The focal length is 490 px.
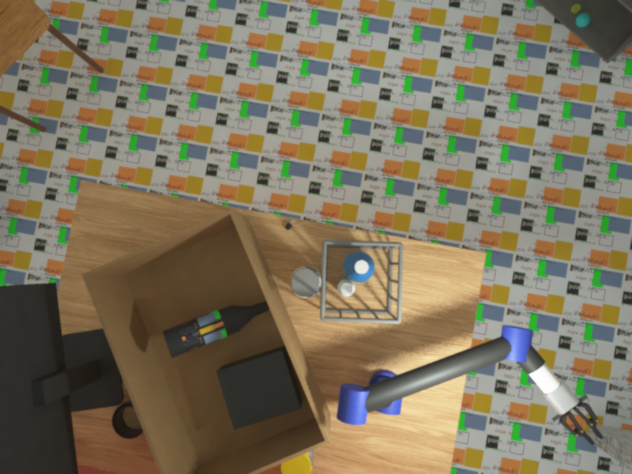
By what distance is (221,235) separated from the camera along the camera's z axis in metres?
1.402

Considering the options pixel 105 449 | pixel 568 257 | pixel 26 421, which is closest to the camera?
pixel 26 421

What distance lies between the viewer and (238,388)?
129.7 cm

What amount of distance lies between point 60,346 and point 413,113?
166.9 cm

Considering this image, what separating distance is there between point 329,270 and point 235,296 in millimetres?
280

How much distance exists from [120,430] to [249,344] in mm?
418

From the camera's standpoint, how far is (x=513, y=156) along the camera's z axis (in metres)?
2.168

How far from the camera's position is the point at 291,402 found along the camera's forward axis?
1289 millimetres

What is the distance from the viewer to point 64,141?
88.62 inches

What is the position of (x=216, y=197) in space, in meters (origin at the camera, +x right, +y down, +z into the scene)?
(-0.448, -0.180, 2.208)

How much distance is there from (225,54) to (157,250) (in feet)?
4.329

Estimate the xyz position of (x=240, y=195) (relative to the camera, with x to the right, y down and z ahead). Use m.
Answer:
(-0.341, -0.187, 2.205)

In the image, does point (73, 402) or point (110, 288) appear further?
point (73, 402)

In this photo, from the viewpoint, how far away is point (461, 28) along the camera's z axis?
2.211m

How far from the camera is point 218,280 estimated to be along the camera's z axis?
4.576ft

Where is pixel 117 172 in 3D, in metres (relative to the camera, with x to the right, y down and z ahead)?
(-0.908, -0.294, 2.233)

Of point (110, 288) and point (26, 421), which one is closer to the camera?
point (26, 421)

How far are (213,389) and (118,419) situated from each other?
27.1 centimetres

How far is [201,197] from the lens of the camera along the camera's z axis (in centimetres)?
221.1

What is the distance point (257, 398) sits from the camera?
1293 millimetres

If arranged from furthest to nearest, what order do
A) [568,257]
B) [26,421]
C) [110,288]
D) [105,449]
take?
[568,257], [105,449], [110,288], [26,421]

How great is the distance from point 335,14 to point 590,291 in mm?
1674

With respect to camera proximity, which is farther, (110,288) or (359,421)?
(110,288)
